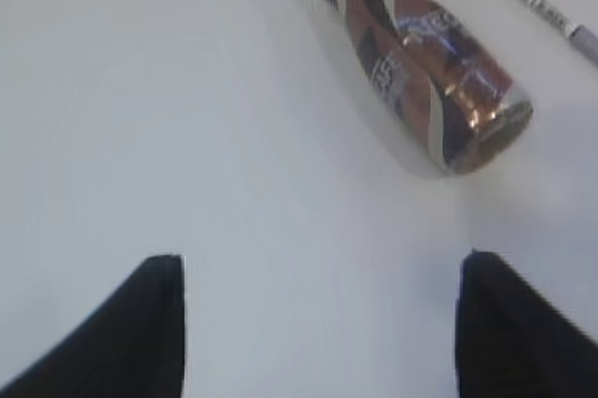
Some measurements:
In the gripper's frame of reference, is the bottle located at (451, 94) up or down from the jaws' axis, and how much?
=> Down 5.5 cm.
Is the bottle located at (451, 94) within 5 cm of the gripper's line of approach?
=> No.
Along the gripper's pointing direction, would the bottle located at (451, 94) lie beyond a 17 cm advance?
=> Yes.
